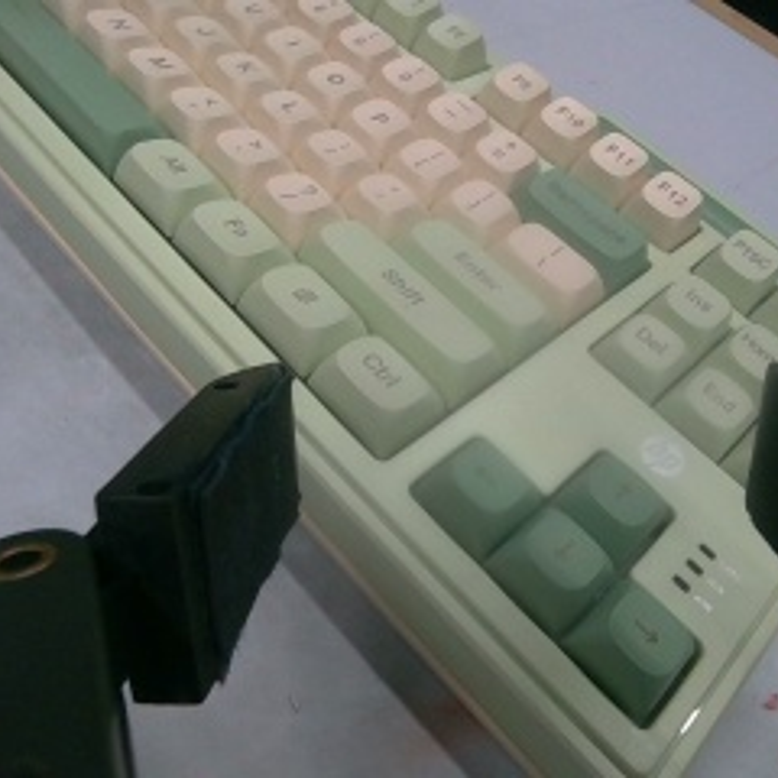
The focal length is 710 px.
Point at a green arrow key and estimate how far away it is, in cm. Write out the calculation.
Pixel: (562, 562)
Opposite edges: (515, 531), (591, 607)
Span in the image = √((591 − 515)² + (607 − 531)²) = 107 px
Physical span ≈ 1.8 cm
Distance = focal length × physical span / span in the image = 710 × 1.8 / 107 = 11.9 cm
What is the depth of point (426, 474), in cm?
13.4
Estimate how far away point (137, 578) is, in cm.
6.7
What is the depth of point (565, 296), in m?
0.16
